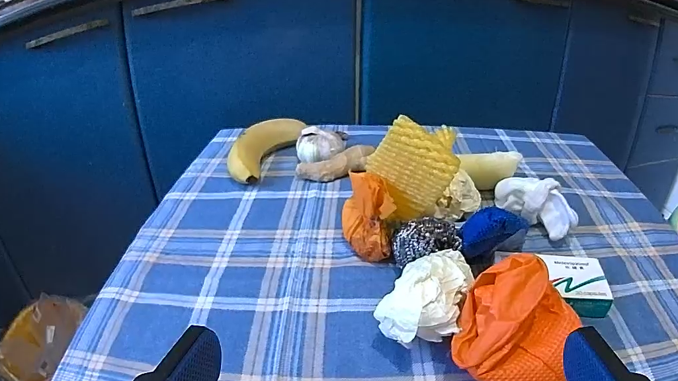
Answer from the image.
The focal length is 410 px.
**Question:** A puck slides from the crumpled orange bag seen at column 510, row 335 horizontally toward the right border of the image. Will it go over the image's central vertical line?
**Answer:** No.

**Question:** Pulling a string tight with the white tissue wad seen at column 425, row 294 as the anchor and the white rag seen at column 538, row 200 as the far end, which way does it stretch in the image, left or right?
**Answer:** Right.

**Question:** If a depth cutoff kept only the closer of the banana seen at column 255, row 149 and the white tissue wad seen at column 425, row 294, would the banana seen at column 255, row 149 be kept?
**Answer:** No.

**Question:** Which would survive longer if the image were gradually cropped from the right: the steel scourer seen at column 425, row 239 or the white rag seen at column 538, row 200?
**Answer:** The steel scourer.

